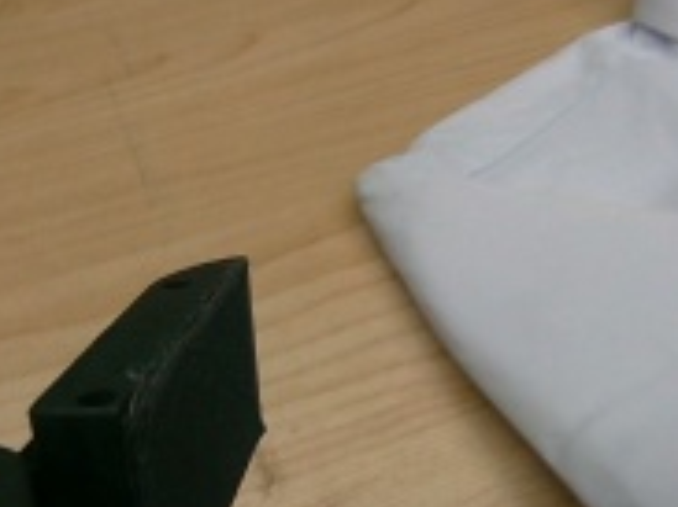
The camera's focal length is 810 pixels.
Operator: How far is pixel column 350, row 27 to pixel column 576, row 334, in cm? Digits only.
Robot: 17.2
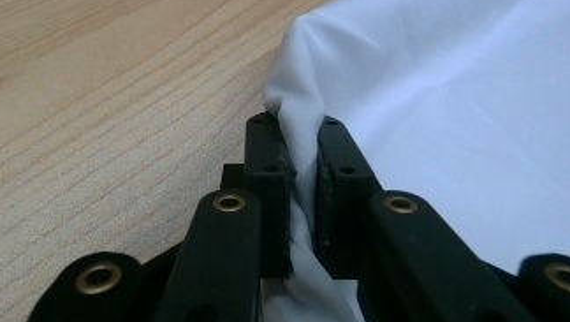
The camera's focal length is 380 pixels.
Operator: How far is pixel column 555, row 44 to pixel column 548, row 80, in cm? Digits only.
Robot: 2.4
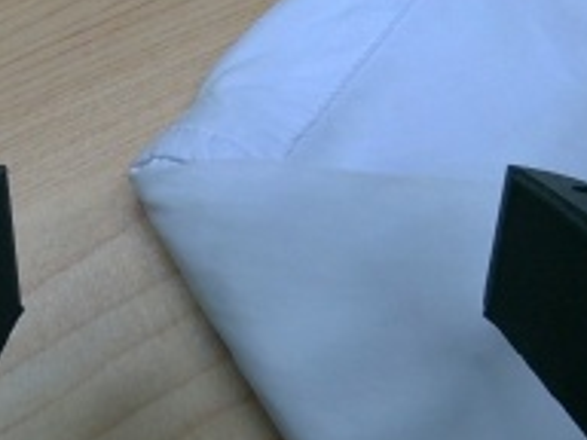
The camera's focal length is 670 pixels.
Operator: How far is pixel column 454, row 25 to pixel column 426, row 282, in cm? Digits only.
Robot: 7.6
